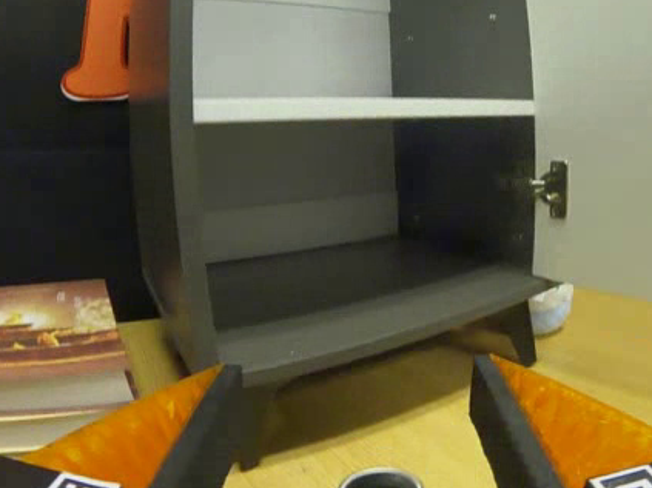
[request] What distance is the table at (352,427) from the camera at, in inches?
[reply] 19.3 inches
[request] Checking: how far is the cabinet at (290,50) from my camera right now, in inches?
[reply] 24.2 inches
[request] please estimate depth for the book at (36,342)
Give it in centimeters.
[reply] 39.9 centimeters
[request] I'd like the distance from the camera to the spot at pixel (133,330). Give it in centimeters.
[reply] 73.9 centimeters
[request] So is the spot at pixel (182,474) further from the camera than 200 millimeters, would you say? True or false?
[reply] false
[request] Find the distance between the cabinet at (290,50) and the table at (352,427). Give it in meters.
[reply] 0.538 meters
